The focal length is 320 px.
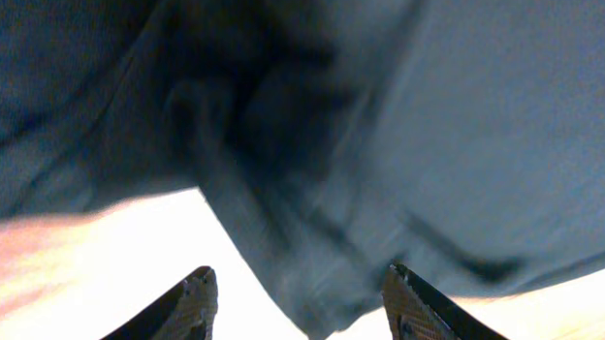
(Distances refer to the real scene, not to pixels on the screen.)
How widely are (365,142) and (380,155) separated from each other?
1.2cm

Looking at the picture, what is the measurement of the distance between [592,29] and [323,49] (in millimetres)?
167

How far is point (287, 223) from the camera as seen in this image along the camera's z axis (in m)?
0.16

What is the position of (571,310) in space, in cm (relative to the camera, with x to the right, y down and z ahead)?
(21.0, 11.0, 24.3)

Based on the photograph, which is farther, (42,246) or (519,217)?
(519,217)

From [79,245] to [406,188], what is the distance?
0.542 feet

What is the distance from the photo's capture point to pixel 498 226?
7.97 inches

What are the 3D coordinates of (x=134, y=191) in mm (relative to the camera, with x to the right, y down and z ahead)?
(-75, 10, 140)

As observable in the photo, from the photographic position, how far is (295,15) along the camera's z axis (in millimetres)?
140

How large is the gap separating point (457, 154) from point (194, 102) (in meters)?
0.14

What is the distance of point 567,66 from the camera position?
0.18 metres

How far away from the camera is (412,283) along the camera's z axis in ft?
0.25

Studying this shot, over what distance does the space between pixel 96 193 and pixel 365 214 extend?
13.1 cm

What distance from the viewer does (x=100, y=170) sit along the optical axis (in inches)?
5.28

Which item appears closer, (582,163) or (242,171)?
(242,171)

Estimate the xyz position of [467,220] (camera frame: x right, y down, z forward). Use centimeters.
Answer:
(10.2, 3.1, 19.4)

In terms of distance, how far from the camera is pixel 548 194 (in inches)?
8.14

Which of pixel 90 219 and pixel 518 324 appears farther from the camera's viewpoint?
pixel 518 324

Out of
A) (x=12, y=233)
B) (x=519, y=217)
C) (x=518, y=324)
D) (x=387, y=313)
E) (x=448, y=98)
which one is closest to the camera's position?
(x=387, y=313)

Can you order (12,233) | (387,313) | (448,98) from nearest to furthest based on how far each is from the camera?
(387,313) < (12,233) < (448,98)

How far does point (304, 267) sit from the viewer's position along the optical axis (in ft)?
0.57

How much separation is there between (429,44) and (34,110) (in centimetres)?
17.9

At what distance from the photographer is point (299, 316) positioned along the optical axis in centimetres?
18.0
